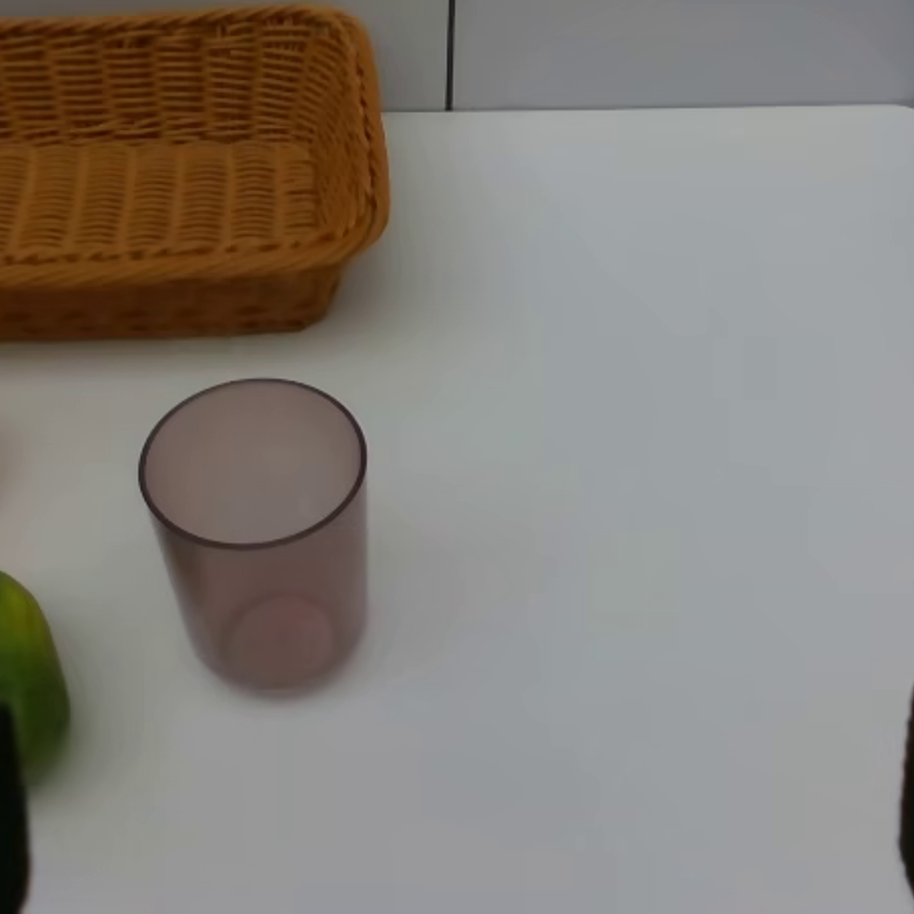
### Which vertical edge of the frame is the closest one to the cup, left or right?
Left

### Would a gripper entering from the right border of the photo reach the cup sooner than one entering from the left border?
No

